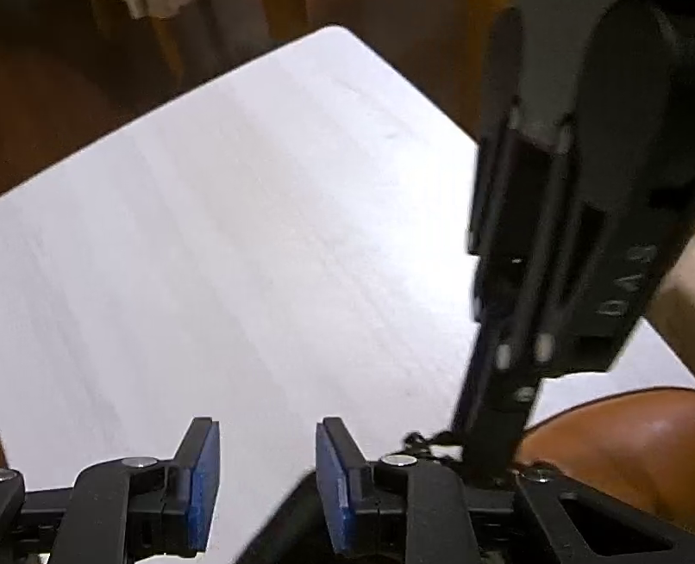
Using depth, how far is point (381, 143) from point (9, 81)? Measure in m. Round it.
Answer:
1.6
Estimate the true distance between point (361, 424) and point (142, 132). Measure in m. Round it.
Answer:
0.3
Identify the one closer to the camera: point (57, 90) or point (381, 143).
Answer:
point (381, 143)
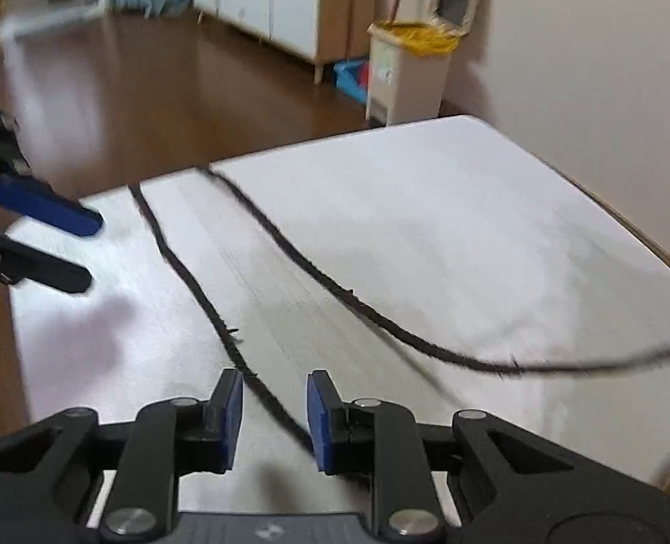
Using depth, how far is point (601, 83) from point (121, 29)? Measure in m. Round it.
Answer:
2.8
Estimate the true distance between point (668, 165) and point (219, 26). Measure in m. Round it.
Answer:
2.6
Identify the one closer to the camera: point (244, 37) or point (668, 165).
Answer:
point (668, 165)
